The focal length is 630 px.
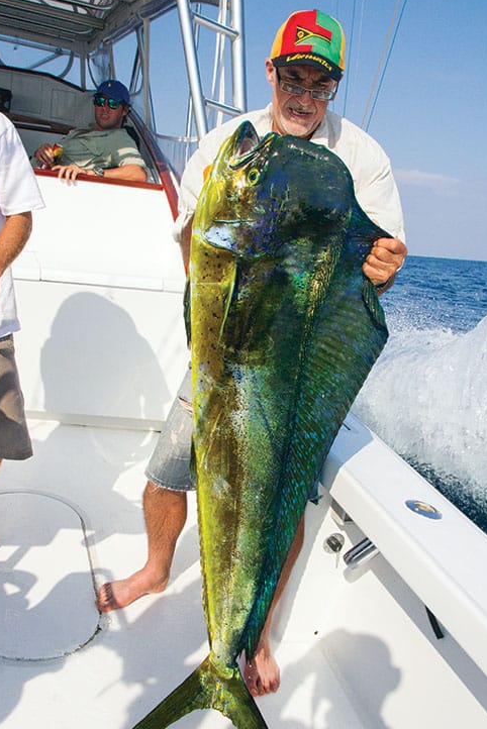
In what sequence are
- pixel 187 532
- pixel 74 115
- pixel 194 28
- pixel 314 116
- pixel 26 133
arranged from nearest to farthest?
pixel 314 116 → pixel 187 532 → pixel 194 28 → pixel 26 133 → pixel 74 115

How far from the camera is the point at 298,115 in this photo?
1.83 m

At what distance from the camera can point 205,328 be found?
4.54 ft

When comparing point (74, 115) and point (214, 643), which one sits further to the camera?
point (74, 115)

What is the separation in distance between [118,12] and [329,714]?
672 centimetres

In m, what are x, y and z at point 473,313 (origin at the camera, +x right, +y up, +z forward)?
(6.30, 1.39, 17.25)

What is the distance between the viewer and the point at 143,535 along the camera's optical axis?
2.73 metres

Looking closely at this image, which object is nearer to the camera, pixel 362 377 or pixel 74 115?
pixel 362 377

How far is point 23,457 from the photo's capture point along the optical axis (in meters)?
2.34

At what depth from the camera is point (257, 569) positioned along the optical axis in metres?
1.44

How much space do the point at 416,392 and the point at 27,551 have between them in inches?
188

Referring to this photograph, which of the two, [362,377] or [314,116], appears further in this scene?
[314,116]

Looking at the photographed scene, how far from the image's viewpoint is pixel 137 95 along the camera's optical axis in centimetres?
689

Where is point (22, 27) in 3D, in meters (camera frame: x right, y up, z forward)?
(-2.61, 3.98, 7.63)

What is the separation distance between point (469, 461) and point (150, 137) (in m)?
4.11

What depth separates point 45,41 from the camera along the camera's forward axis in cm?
799

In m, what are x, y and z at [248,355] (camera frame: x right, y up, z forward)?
(0.01, 0.02, 1.39)

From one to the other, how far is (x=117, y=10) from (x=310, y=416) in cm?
641

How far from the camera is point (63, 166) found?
470 cm

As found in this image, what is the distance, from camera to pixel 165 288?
11.3ft

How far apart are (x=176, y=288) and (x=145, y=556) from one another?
150 cm

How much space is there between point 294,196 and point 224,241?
17 cm

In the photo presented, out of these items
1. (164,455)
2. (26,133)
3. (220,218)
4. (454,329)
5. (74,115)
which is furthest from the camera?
(454,329)
